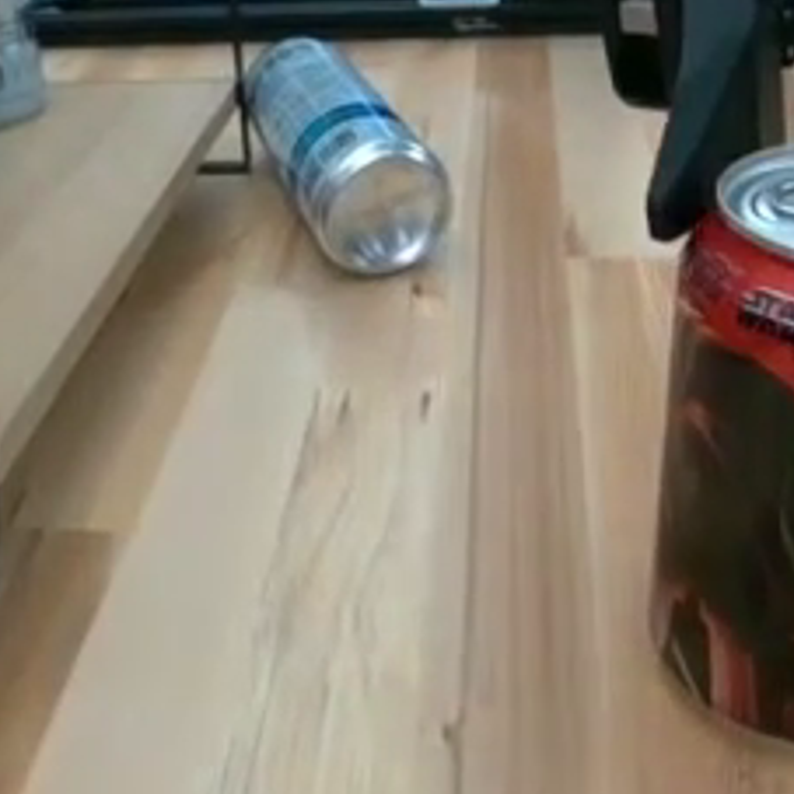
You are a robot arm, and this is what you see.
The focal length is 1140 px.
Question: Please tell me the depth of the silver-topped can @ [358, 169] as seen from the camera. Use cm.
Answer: About 45.5cm from the camera.

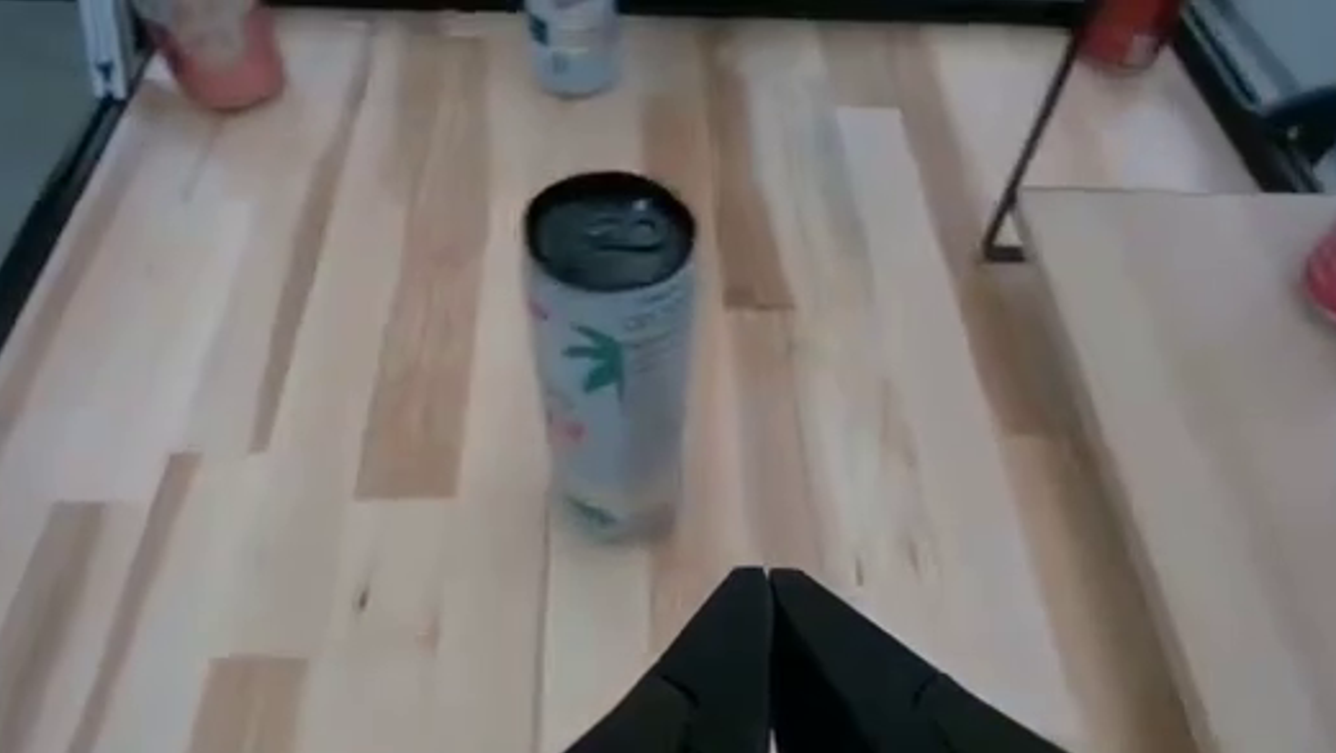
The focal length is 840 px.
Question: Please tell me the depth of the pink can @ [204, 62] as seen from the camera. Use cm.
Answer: About 48.9cm from the camera.

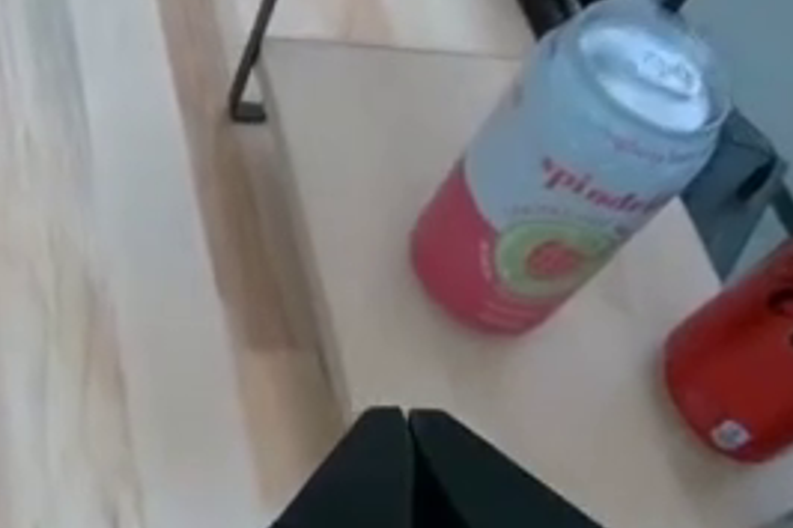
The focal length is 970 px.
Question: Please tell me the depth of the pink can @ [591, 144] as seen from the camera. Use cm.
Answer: About 30.0cm from the camera.

